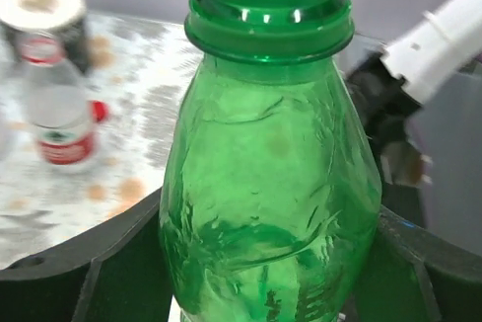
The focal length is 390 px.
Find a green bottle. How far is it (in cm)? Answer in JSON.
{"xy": [270, 204], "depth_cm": 8.0}
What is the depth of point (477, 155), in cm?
59.7
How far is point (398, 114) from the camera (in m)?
0.441
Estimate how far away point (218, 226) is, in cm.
8.2
